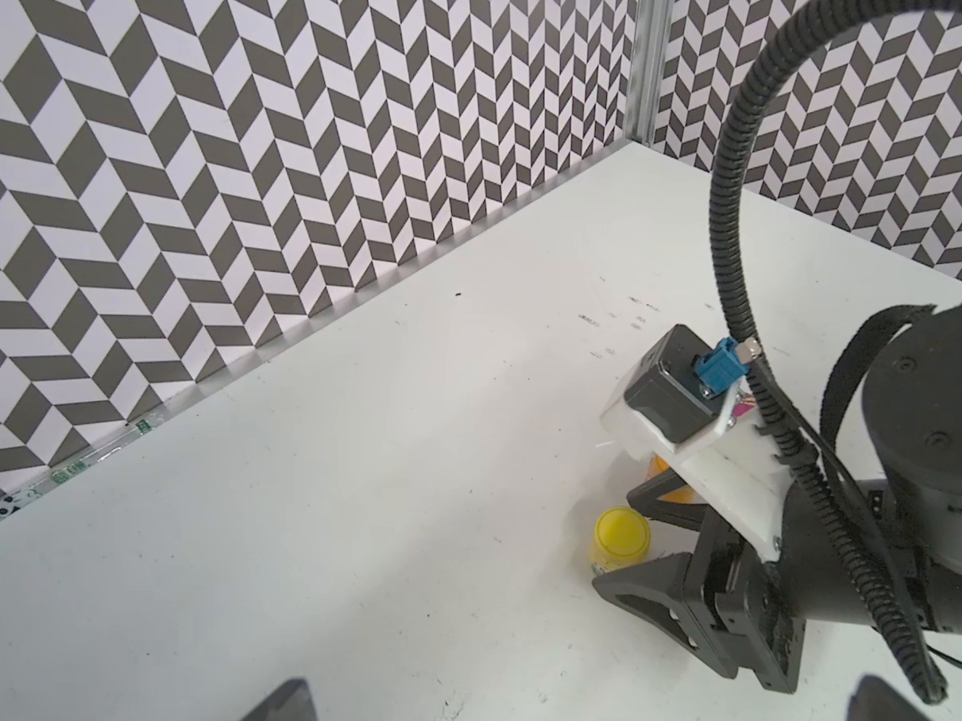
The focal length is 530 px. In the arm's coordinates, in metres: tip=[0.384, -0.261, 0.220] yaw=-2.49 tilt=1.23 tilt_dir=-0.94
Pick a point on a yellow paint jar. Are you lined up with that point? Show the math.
Yellow paint jar: at (616, 559)
Spot straight below the gripper: below the picture
Offset right in the picture ≈ 0.043 m
Offset up in the picture ≈ 0.122 m
Picture right, in the arm's axes = (cos(yaw), sin(yaw)) = (cos(-2.49), sin(-2.49)) = (-0.795, -0.606)
Picture up, in the arm's axes = (-sin(yaw), cos(yaw)) = (0.606, -0.795)
Move = offset right × picture right + offset up × picture up = 0.043 × (-0.795, -0.606) + 0.122 × (0.606, -0.795) = (0.040, -0.123) m
Goal = tip + move = (0.384, -0.261) + (0.040, -0.123) = (0.424, -0.384) m
Length of the move = √(0.040² + (-0.123)²) = 0.129 m
Lined up (within 0.02 m)? 0.129 ≥ 0.02, so no
